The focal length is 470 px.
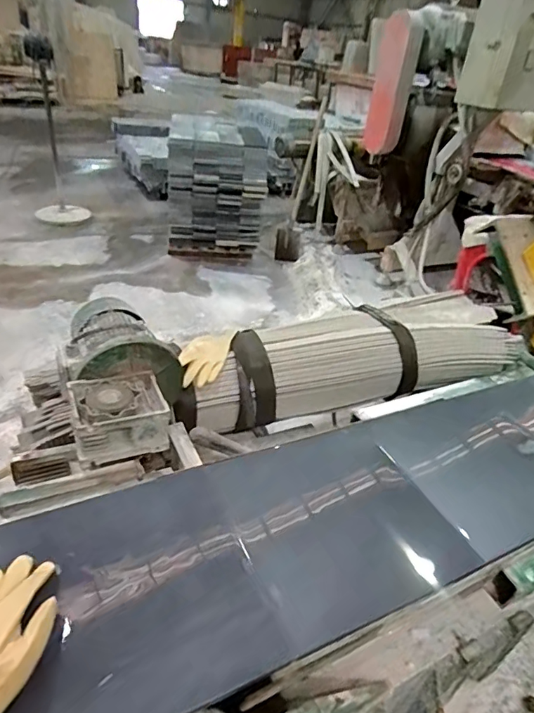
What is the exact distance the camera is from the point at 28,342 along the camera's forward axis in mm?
2187

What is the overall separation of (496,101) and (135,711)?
266.0 cm

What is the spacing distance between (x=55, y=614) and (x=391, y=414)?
65.3 cm

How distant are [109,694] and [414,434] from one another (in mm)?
643

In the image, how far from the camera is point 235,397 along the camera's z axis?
110.7 centimetres

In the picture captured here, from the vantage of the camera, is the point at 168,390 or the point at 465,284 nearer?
the point at 168,390

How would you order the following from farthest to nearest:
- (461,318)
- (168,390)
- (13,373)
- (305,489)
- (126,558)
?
(13,373) > (461,318) > (168,390) > (305,489) > (126,558)

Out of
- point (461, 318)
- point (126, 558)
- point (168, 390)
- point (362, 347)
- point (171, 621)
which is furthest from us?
point (461, 318)

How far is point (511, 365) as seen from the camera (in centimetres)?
124.3

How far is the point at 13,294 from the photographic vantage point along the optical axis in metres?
2.52

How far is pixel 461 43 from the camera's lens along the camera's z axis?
2314 millimetres

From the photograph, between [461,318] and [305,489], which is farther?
[461,318]

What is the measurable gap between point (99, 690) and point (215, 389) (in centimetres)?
65.9

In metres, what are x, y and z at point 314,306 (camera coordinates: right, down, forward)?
(0.290, -0.307, 2.892)

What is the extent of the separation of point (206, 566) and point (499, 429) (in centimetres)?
61.8

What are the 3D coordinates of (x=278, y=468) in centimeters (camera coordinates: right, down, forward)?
(1.9, 18.3, 77.3)

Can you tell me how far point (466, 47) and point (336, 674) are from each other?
2685 millimetres

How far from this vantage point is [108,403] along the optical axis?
77.2 cm

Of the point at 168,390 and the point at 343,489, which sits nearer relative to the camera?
the point at 343,489

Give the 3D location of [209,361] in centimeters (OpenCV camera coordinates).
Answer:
(-13.6, 1.1, 112.6)

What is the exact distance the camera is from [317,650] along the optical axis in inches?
21.68

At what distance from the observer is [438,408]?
0.95 meters

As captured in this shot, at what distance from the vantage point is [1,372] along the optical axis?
2053 mm
